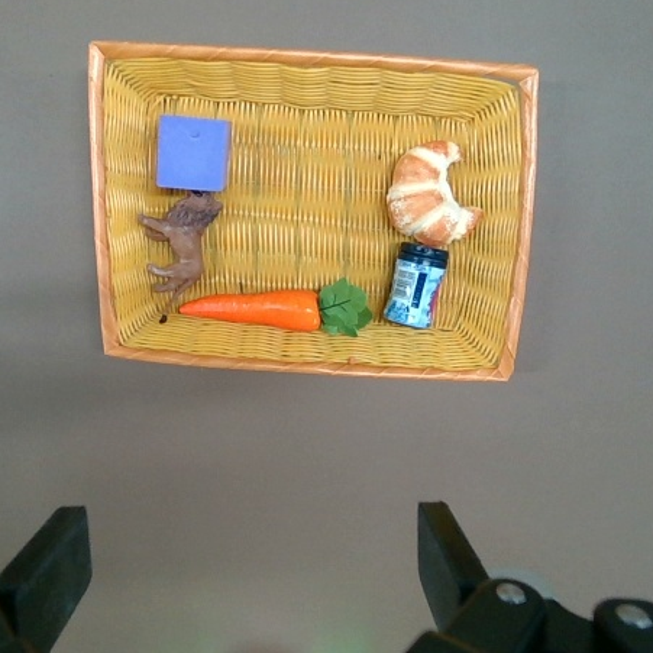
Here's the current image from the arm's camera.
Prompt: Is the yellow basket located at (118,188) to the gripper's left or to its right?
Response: I'm going with left.

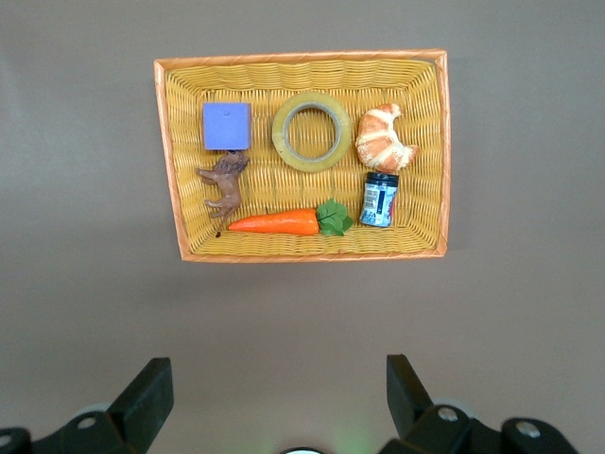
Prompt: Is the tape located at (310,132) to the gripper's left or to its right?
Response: I'm going with right.

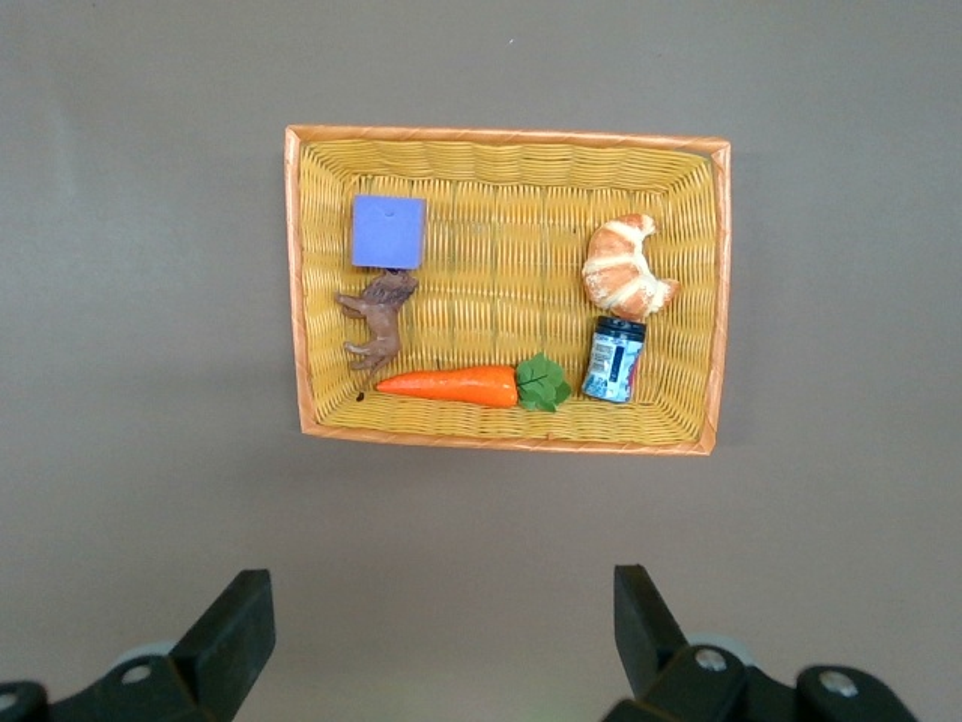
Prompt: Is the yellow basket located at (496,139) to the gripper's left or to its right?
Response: I'm going with right.

